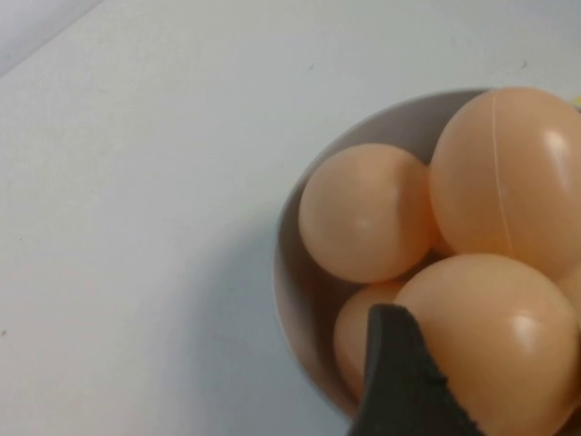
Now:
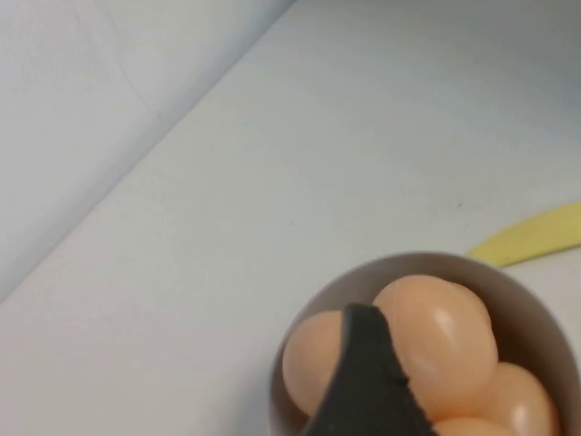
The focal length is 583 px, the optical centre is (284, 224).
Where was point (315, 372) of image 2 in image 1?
[350, 211]
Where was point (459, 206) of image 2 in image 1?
[522, 63]
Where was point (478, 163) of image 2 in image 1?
[551, 17]
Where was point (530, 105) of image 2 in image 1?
out of view
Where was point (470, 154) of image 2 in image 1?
[542, 6]
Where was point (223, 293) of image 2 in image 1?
[216, 139]
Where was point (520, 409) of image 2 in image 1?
out of view
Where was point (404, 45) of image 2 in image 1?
out of view
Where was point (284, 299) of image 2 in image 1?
[291, 152]
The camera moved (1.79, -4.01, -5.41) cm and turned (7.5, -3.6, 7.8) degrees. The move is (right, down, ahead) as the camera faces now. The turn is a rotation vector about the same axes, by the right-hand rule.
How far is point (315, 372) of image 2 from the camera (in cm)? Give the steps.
Match in image 1: (350, 211)
Lens distortion: small
With the camera's turn undone = (350, 211) rotated by (-7.5, 3.6, -7.8) degrees = (391, 276)
Shift in y = 276 - 372 = -96 px
Pixels from centre = 276 - 224 = 52 px
Depth = (focal length · move down - pixels from centre · move ahead) / shift = (583 · (-4.01) - 52 · (-5.41)) / (-96) = (-2337.83 - (-281.32)) / (-96) = -2056.51 / (-96) = 21.4 cm
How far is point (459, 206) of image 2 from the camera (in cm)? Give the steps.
Match in image 1: (522, 63)
Lens distortion: small
With the camera's turn undone = (522, 63) rotated by (-7.5, 3.6, -7.8) degrees = (539, 107)
Shift in y = 107 - 206 = -99 px
Pixels from centre = 107 - 224 = -117 px
Depth = (focal length · move down - pixels from centre · move ahead) / shift = (583 · (-4.01) - (-117) · (-5.41)) / (-99) = (-2337.83 - 632.97) / (-99) = -2970.8 / (-99) = 30.0 cm
